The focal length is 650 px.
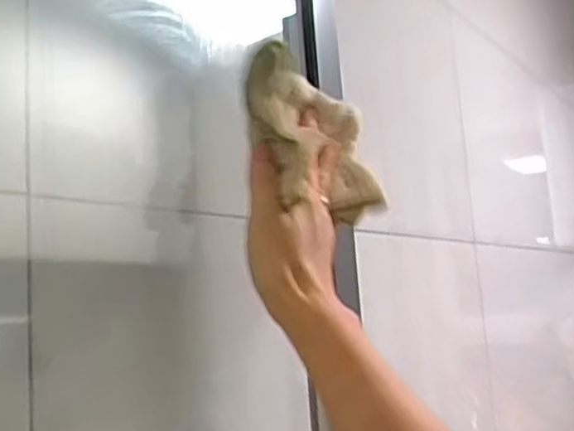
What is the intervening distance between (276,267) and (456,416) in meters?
0.84

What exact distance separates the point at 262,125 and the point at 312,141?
0.04 metres

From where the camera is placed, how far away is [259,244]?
1.280ft

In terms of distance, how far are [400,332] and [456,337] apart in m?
0.12

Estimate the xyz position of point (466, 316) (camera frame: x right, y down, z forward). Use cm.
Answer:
(27.9, 15.6, 102.0)

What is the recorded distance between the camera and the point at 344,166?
50.1 cm

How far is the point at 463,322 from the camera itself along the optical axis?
3.393 ft

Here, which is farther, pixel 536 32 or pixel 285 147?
pixel 536 32

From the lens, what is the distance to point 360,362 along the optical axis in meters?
0.35

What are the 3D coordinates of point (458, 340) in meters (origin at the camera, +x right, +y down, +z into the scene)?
(0.277, 0.201, 1.061)

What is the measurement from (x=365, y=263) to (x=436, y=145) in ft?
0.81

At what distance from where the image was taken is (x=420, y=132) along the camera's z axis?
1.21m

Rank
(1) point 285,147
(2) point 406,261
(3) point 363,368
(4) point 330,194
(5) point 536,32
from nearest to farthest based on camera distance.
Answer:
(3) point 363,368 < (1) point 285,147 < (4) point 330,194 < (2) point 406,261 < (5) point 536,32

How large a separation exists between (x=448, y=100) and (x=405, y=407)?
2.842 ft

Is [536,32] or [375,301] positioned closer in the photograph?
[375,301]

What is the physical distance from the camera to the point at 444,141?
1.15 metres

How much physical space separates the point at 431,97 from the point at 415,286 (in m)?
0.34

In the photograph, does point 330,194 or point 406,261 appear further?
point 406,261

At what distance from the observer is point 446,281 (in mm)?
1051

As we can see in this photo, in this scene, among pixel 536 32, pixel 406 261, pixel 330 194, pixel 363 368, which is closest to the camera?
pixel 363 368

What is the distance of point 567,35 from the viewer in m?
2.06

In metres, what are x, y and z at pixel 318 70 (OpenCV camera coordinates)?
(0.026, -0.119, 0.533)

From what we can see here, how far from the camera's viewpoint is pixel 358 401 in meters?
0.34
